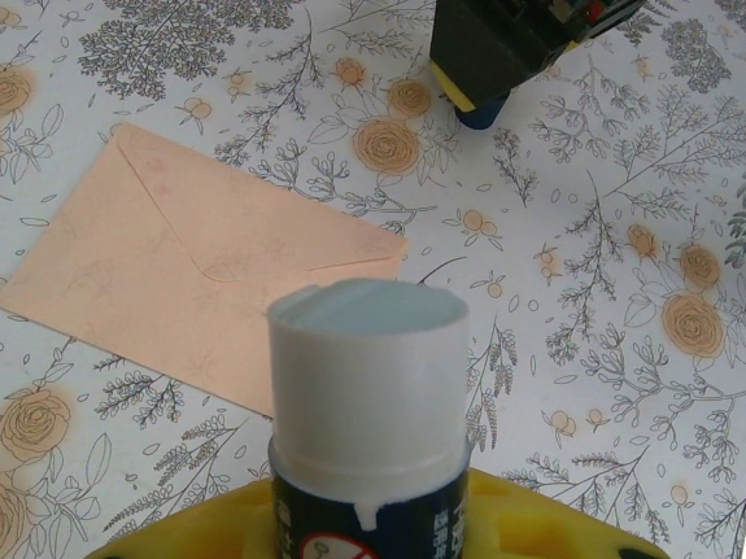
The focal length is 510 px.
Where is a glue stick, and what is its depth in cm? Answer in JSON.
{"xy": [371, 450], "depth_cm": 5.3}
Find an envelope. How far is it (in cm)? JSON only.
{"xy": [164, 260], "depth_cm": 23.9}
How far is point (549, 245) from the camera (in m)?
0.29
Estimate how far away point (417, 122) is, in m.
0.30
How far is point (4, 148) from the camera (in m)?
0.25
